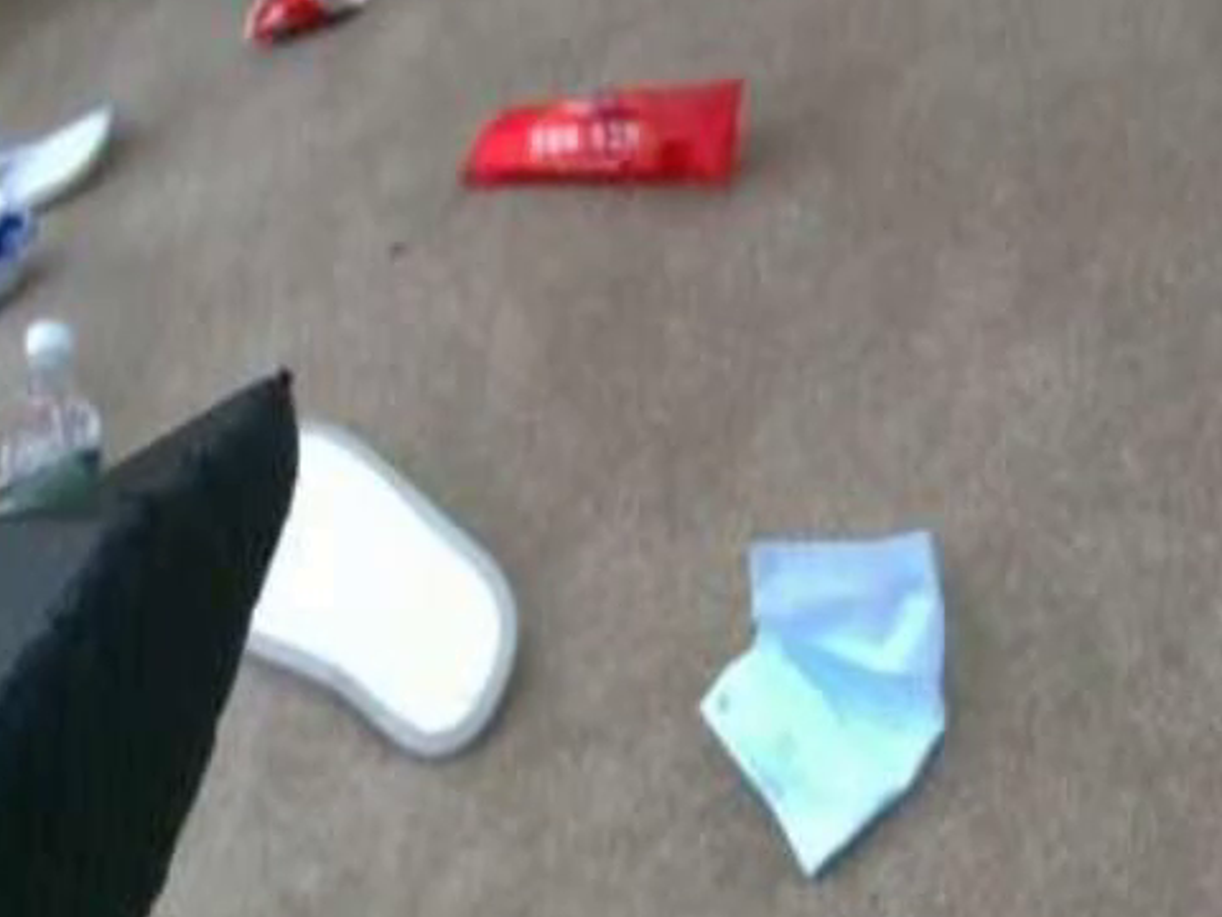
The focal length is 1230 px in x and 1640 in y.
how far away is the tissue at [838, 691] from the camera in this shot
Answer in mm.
Looks like 530 mm.
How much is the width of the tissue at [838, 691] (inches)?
Around 4.3 in, I'd say.
